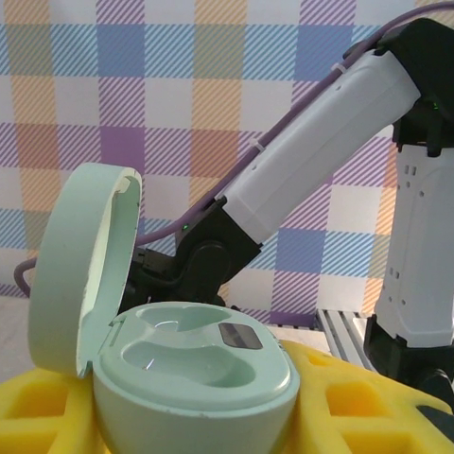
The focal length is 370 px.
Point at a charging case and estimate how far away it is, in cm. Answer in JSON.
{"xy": [200, 361], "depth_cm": 7.0}
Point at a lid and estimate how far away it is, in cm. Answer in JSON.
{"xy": [87, 246], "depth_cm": 5.9}
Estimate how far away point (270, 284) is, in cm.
74.2
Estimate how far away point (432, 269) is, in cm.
33.8
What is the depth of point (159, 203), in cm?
73.3
